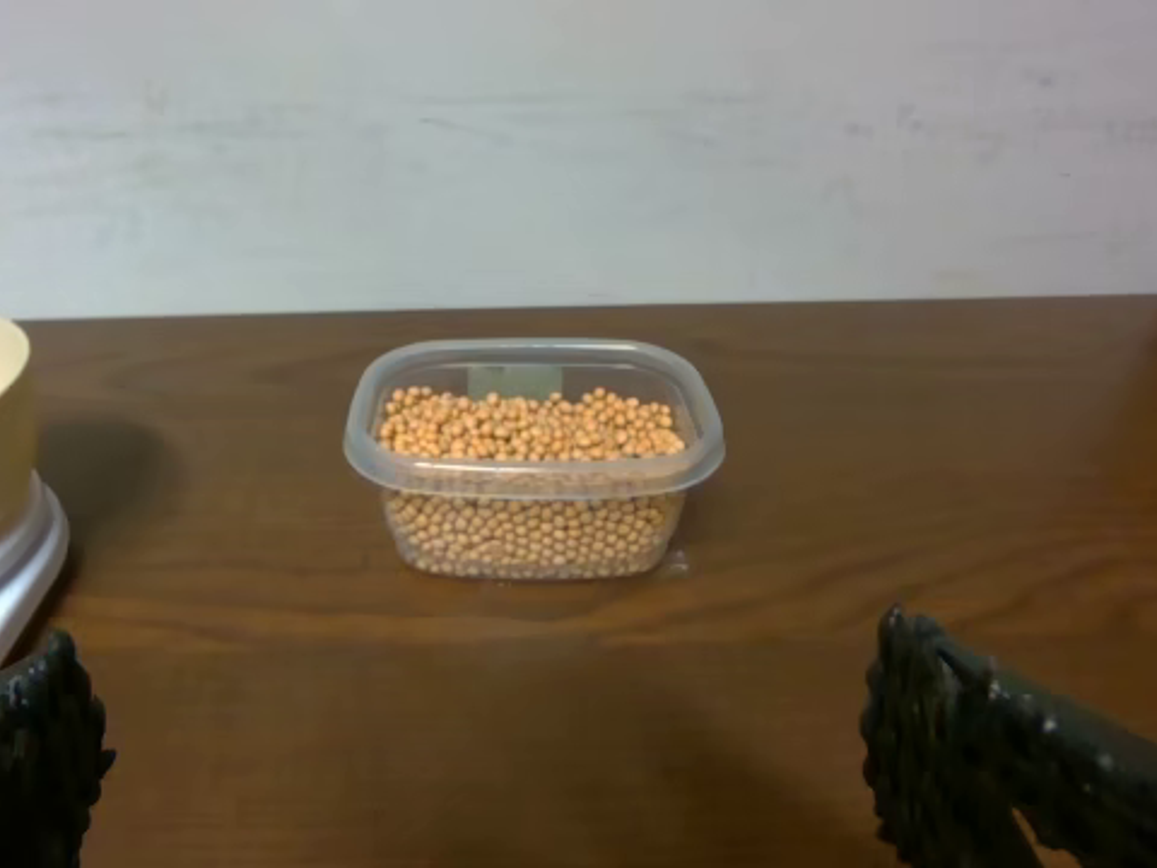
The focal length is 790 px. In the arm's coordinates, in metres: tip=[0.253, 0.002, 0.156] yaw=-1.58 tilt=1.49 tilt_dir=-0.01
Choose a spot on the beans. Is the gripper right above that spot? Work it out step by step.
Beans: pixel (536, 432)
Where the gripper would land: below the picture
Offset right in the picture ≈ 0.029 m
Offset up in the picture ≈ 0.255 m
Picture right, in the arm's axes = (cos(yaw), sin(yaw)) = (cos(-1.58), sin(-1.58)) = (-0.009, -1.000)
Picture up, in the arm's axes = (-sin(yaw), cos(yaw)) = (1.000, -0.009)
Move = offset right * picture right + offset up * picture up = 0.029 * (-0.009, -1.000) + 0.255 * (1.000, -0.009) = (0.255, -0.031) m
New position = tip + move = (0.253, 0.002) + (0.255, -0.031) = (0.508, -0.029) m
Length of the move = sqrt(0.255^2 + (-0.031)^2) = 0.257 m
Lined up (within 0.02 m)? 0.257 >= 0.02, so no
